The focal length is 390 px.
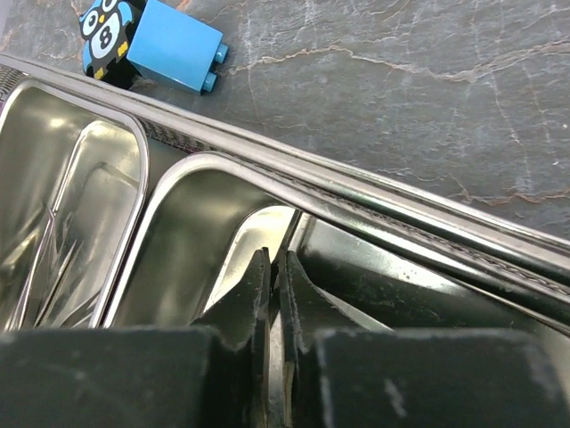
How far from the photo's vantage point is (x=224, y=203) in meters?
0.154

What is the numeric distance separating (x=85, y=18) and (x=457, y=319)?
11.46 inches

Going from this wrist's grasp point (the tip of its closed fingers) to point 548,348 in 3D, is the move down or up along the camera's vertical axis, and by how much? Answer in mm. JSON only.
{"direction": "down", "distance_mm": 20}

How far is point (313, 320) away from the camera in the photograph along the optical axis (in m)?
0.081

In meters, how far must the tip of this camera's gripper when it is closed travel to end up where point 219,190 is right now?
0.034

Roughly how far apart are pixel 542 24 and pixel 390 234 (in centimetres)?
9.8

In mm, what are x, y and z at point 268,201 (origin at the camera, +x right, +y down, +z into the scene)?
(-7, -5, 159)

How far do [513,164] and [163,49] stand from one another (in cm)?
16.1

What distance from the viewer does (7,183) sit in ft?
0.791

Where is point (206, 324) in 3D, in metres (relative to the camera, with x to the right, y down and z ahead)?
(-0.017, 0.023, 0.081)

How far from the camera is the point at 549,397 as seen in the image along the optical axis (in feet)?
0.101

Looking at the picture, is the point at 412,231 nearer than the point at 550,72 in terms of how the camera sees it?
Yes

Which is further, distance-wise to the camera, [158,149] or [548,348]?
[158,149]

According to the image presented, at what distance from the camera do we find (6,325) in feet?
0.894

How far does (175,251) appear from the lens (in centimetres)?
15.3

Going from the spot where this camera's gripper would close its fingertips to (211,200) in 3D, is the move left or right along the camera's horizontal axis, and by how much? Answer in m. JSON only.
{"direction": "left", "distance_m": 0.025}

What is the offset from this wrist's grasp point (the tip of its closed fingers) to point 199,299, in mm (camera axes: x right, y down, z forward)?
(-35, 21, 23)

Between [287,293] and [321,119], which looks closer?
[287,293]

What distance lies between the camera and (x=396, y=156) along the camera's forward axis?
14.6cm

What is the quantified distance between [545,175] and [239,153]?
0.095m

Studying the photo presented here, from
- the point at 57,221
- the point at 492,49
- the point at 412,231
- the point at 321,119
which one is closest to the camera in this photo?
the point at 412,231

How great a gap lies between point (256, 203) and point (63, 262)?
15.9cm

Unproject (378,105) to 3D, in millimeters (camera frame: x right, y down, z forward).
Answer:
(37, -43, 154)

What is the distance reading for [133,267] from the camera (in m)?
0.140

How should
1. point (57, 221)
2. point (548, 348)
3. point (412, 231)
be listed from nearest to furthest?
1. point (412, 231)
2. point (548, 348)
3. point (57, 221)

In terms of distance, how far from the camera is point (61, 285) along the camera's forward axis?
0.243 metres

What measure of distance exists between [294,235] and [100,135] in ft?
0.526
